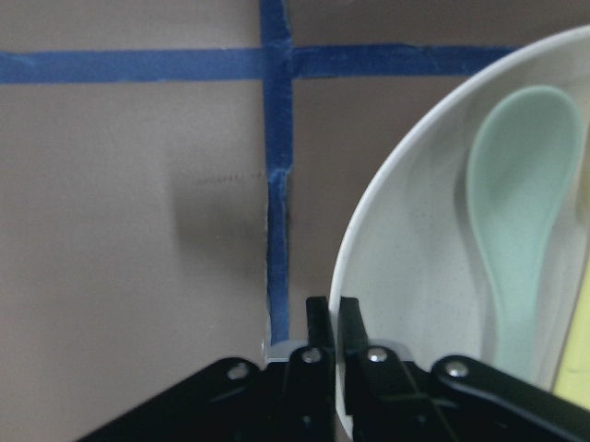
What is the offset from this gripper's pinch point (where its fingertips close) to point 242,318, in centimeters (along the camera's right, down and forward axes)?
(-3.6, 0.2, 1.9)

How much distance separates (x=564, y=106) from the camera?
5.85 inches

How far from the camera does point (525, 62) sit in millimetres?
147

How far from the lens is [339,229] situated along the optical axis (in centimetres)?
16.9

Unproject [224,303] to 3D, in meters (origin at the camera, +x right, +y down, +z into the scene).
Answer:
(-0.032, 0.034, 0.175)

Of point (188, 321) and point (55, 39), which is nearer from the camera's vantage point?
point (55, 39)

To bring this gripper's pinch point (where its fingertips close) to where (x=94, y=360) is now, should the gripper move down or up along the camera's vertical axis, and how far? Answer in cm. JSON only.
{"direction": "down", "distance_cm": 2.0}

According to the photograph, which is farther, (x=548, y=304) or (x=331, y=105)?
(x=548, y=304)

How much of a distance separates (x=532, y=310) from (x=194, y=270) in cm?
13.8

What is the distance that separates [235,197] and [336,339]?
6.2 centimetres

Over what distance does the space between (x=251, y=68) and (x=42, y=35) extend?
65 mm

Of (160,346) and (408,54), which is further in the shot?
(160,346)

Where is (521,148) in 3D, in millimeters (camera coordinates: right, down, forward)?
(78, -25, 153)

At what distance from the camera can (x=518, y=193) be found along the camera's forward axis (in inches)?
6.28

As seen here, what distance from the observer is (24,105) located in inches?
5.56

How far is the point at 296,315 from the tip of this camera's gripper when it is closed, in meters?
0.03

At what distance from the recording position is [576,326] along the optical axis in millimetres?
180

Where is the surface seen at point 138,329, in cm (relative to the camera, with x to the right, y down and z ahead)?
(-6.7, 4.5, 17.5)

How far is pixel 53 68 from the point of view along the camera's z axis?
0.453 ft

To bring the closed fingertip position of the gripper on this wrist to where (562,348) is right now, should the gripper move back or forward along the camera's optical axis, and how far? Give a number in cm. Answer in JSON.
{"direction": "forward", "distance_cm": 2.5}

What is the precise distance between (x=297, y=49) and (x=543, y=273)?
128 mm

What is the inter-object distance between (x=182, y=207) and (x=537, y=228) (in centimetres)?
13.4

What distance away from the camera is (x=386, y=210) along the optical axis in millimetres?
154

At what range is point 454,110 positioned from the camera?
14.7 centimetres

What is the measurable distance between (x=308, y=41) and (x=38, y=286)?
0.442 ft
